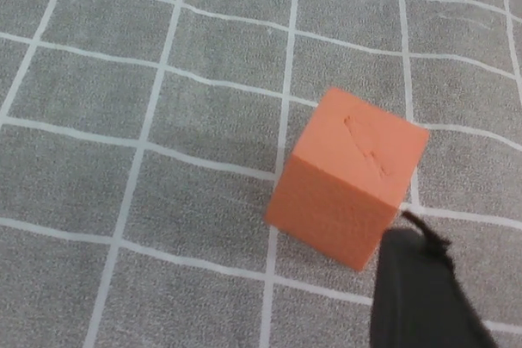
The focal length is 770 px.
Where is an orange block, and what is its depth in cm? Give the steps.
Pixel: (346, 176)
Edge pixels: (311, 246), (381, 110)
Size in pixels = sqrt((381 - 311)^2 + (246 - 110)^2) = 153 px
Actual size: about 4.8 cm
Depth = focal length * actual size / size in pixels = 770 * 4.8 / 153 = 24.2 cm
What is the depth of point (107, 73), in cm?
28.4
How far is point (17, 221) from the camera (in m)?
0.232
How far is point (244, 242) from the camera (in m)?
0.244
